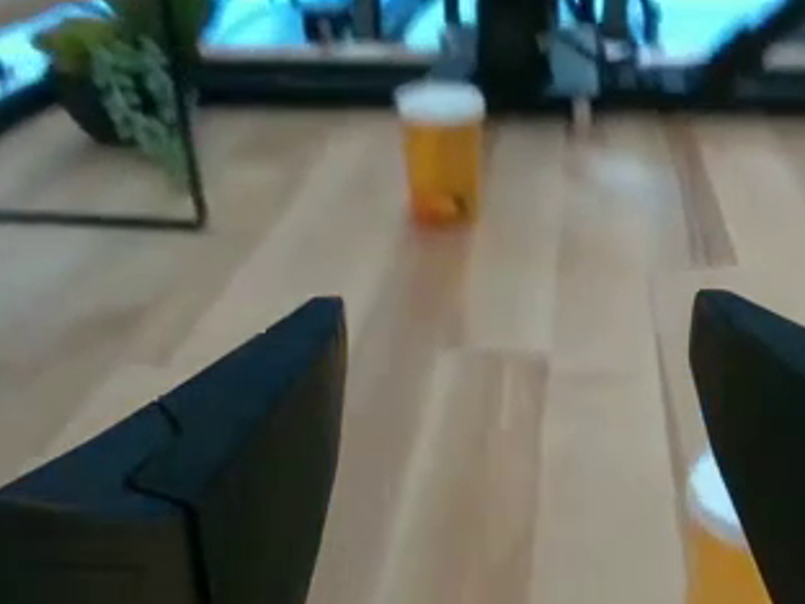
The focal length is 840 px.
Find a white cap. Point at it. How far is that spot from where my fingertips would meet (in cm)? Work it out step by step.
Where the fingertips would meet: pixel (516, 331), depth ≈ 11.0 cm
White cap: pixel (434, 101), depth ≈ 43.5 cm
Ahead = object depth - fingertip depth = 43.5 - 11.0 = 32.5 cm
Right of the fingertips ≈ -1.3 cm
Down from the fingertips ≈ -6.2 cm
Straight-line distance = sqrt(ahead^2 + right^2 + down^2) = sqrt(32.5^2 + (-1.3)^2 + (-6.2)^2) = 33.1 cm
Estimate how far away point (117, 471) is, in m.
0.06
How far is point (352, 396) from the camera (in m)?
0.32
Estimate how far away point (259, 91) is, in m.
0.64
